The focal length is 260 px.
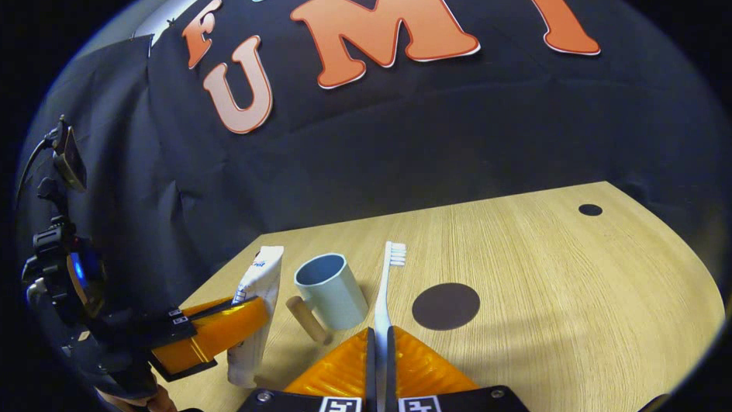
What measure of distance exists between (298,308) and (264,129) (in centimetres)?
60.0

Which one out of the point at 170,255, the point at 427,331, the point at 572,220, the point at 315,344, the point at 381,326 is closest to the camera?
the point at 381,326

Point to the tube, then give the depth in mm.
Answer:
(264,277), 213 mm

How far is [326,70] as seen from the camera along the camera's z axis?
0.50m

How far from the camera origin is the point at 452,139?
0.51 metres

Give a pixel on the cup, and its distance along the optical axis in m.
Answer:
(332, 290), 0.267 m

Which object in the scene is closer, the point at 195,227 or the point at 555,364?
the point at 555,364

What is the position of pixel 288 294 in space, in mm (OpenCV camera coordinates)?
(-145, 180, 413)

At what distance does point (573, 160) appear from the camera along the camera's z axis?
417 millimetres

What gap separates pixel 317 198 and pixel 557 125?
66.0cm

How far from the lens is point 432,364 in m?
0.09

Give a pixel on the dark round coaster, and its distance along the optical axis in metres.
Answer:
[446, 306], 0.278 metres

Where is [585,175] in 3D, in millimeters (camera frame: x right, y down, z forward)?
(528, -99, 424)

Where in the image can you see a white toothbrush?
[382,315]

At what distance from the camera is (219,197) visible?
0.82 meters

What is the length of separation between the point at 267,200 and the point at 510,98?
75.9cm

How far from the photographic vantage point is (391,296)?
0.33 meters

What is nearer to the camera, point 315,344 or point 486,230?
point 315,344

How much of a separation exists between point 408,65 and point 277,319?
0.60 metres

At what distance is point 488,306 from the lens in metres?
0.25

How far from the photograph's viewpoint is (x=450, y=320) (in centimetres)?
25.2
